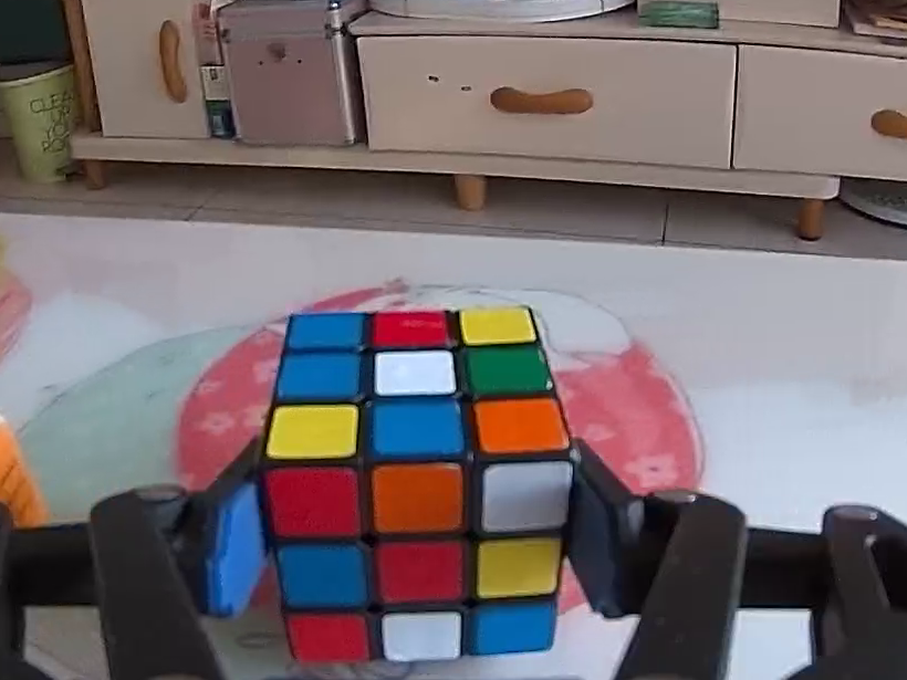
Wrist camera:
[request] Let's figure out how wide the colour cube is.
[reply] Around 4.5 cm, I'd say.
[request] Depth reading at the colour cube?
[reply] Maybe 11.4 cm.
